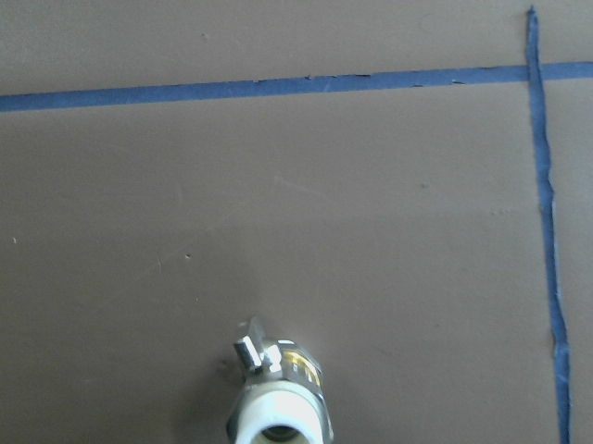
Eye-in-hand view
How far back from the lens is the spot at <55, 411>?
24.8 cm
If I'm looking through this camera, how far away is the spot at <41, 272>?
25.1 cm
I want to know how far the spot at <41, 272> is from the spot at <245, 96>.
15.8 cm
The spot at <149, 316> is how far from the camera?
25.1 cm
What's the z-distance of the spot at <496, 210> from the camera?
25.5 cm
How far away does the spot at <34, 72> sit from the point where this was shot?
25.6 cm
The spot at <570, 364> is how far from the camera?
25.2 cm
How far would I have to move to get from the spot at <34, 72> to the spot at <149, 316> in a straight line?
16.1 cm
